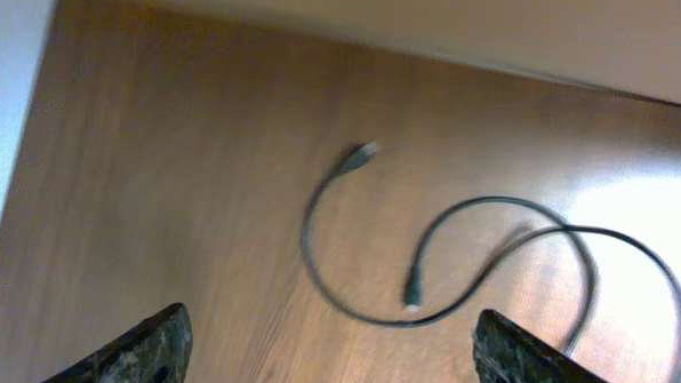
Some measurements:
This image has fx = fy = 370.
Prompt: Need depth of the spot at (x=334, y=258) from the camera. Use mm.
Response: 404 mm

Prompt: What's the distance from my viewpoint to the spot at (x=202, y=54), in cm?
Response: 44.3 cm

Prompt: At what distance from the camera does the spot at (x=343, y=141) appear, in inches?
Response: 16.0 in

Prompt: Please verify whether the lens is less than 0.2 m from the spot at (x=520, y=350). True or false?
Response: true

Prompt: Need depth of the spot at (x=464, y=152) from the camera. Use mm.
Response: 383 mm

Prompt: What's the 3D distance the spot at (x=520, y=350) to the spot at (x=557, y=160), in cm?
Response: 34.8 cm

